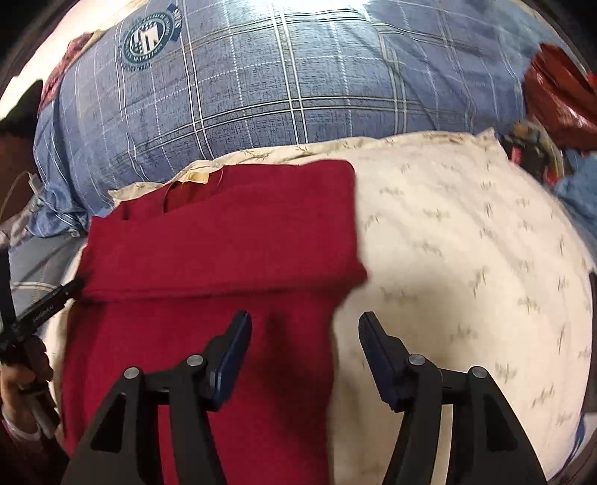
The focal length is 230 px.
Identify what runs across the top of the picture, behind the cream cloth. It is a blue plaid fabric with pale stripes and a round emblem on it.
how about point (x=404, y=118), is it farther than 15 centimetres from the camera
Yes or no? yes
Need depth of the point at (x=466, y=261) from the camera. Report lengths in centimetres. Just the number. 15.1
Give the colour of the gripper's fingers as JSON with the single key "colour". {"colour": "black"}
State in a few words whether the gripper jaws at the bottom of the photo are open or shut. Open
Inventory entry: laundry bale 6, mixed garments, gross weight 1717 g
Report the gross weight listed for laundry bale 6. The gross weight listed for laundry bale 6 is 1717 g.
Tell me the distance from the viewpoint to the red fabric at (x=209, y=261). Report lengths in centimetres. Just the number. 16.8
